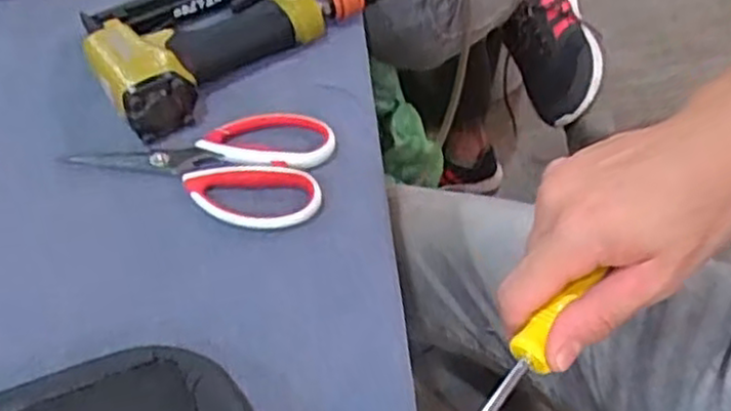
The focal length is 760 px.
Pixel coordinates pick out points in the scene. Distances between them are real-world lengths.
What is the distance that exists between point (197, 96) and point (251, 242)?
0.144 meters

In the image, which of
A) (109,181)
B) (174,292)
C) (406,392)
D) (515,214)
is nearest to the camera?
(406,392)

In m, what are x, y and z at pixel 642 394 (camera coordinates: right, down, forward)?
(0.195, 0.133, 0.513)

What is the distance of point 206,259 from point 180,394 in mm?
119

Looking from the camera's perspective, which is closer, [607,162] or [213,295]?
[607,162]

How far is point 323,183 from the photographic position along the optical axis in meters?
0.529

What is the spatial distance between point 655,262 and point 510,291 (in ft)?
0.221

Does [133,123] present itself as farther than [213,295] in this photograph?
Yes

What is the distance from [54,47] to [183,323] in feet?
0.983

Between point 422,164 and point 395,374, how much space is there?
19.04 inches

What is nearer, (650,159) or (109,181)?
(650,159)

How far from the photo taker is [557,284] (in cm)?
34.4

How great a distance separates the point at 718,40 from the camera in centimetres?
100.9

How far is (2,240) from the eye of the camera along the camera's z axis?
538 millimetres

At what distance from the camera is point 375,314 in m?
0.470

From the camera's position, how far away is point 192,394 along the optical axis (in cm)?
39.3

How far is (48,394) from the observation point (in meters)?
0.404

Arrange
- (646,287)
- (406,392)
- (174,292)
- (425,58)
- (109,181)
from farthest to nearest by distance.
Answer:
(425,58) > (109,181) > (174,292) > (406,392) > (646,287)

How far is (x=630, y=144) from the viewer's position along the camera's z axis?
362 millimetres

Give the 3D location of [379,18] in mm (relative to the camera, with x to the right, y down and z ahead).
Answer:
(14, -165, 702)

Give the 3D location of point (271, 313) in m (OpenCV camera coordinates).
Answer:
(-0.058, 0.067, 0.468)

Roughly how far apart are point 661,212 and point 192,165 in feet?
1.089

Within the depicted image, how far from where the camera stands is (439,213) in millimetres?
638
